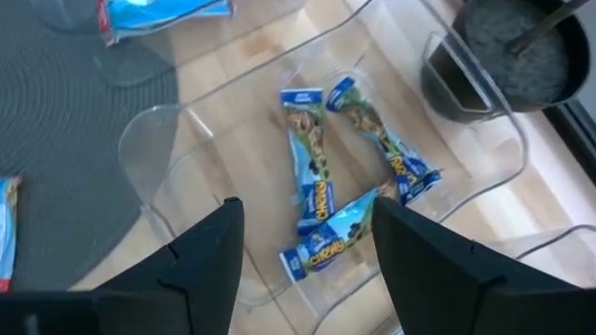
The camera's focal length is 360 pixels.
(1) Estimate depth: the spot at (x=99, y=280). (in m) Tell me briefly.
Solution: About 0.283 meters.
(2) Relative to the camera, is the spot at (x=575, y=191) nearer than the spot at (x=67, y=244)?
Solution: no
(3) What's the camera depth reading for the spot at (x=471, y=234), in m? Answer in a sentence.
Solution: I'd say 0.361 meters.
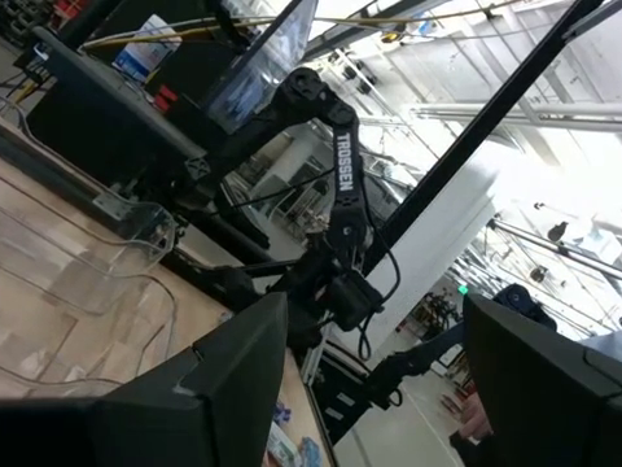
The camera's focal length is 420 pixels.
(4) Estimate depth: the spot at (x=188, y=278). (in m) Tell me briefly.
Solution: About 0.584 meters.
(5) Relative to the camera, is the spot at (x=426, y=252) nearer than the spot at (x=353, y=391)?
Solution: no
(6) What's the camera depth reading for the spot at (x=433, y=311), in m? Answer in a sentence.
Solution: I'd say 3.848 meters.
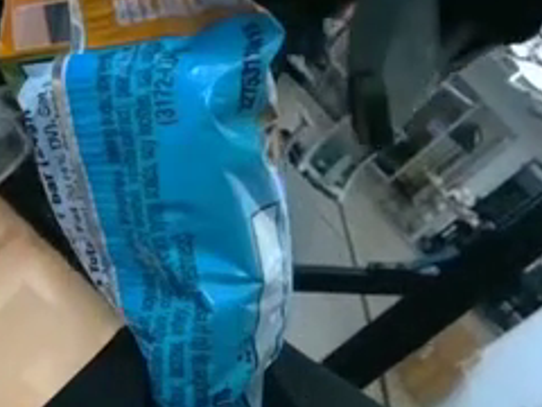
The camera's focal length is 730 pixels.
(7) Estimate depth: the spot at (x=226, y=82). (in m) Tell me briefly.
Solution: About 0.086 meters.
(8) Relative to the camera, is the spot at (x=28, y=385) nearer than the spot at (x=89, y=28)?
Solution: no
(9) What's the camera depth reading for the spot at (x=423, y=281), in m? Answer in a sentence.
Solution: I'd say 0.685 meters.
